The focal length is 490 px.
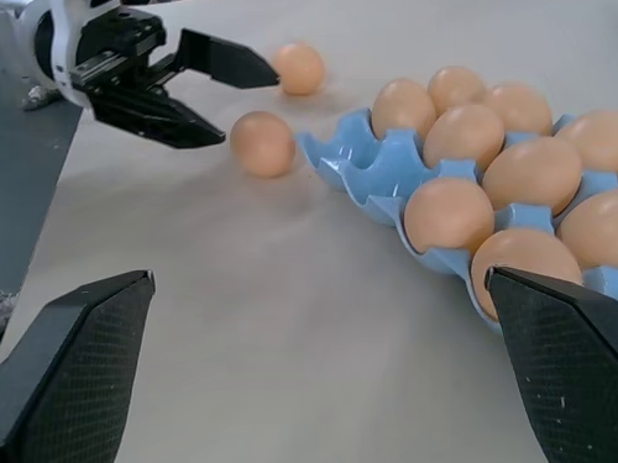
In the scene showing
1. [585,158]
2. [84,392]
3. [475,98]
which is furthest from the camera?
[475,98]

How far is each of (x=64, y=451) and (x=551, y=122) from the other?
1.032 feet

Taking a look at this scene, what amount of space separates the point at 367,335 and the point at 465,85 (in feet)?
0.644

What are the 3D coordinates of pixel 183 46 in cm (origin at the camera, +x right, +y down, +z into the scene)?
(-9.2, -13.5, 35.5)

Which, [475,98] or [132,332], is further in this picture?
[475,98]

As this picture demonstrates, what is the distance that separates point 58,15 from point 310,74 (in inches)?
7.77

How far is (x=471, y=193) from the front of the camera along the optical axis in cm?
23.3

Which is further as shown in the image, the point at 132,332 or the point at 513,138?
the point at 513,138

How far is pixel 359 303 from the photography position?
0.244 metres

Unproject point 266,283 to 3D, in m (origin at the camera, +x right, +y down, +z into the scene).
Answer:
(-0.023, 0.028, 0.259)

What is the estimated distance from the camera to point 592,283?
0.655ft

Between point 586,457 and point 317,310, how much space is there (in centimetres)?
17.6

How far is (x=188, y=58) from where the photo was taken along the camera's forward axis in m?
0.361

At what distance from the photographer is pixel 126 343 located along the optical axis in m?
0.086

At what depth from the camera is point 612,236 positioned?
0.220 meters

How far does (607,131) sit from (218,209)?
23.1 centimetres

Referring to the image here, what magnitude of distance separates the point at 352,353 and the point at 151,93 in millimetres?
203

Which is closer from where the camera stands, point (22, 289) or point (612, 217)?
point (612, 217)

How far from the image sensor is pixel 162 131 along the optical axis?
297 millimetres

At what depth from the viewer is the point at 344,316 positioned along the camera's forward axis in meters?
0.239

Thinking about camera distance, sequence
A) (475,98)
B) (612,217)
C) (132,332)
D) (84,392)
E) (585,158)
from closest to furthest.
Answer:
1. (84,392)
2. (132,332)
3. (612,217)
4. (585,158)
5. (475,98)

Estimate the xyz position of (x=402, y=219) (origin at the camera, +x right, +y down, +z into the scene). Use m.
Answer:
(0.048, -0.006, 0.252)

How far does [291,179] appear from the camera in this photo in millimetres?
335
